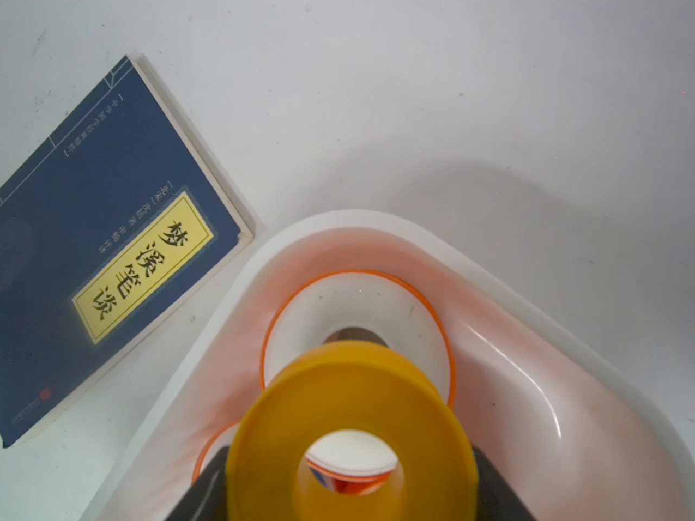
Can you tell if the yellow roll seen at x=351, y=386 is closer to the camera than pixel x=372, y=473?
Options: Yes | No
Yes
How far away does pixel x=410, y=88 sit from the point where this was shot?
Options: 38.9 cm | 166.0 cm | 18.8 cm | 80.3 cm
18.8 cm
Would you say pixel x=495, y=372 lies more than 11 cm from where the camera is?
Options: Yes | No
Yes
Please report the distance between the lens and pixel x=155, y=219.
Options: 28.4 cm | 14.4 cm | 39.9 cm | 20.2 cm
20.2 cm
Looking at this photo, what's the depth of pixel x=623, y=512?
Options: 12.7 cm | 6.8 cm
12.7 cm
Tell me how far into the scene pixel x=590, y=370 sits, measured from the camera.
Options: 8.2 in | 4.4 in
4.4 in
